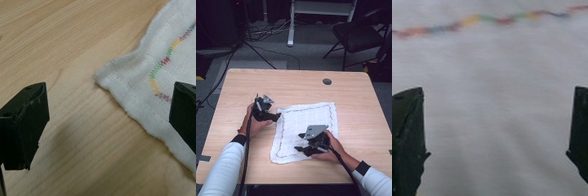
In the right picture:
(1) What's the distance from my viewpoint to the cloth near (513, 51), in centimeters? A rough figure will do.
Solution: 17 centimeters
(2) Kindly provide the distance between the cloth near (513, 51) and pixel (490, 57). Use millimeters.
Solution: 13 millimeters
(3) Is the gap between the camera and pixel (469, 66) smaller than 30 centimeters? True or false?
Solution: True
